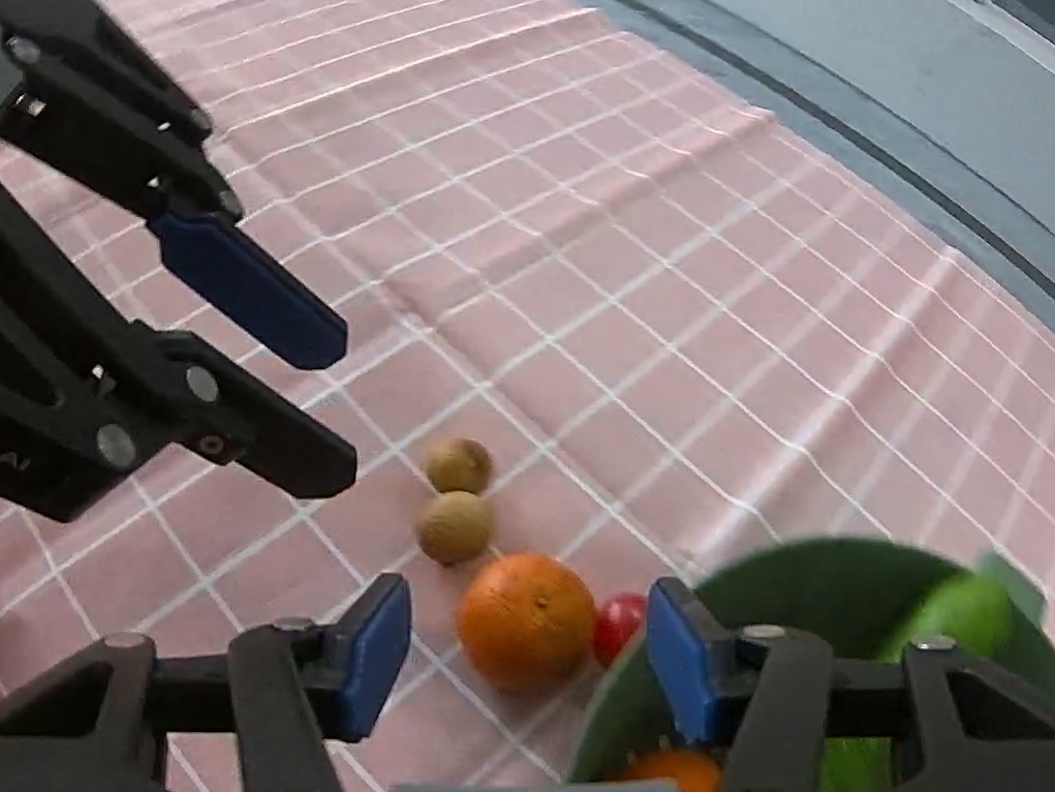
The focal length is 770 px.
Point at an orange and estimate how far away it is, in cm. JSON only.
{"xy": [525, 615], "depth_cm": 23.8}
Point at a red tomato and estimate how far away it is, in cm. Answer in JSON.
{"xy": [617, 615], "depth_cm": 25.8}
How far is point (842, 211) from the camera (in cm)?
46.8
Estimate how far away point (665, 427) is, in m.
0.337
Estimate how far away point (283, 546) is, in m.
0.272
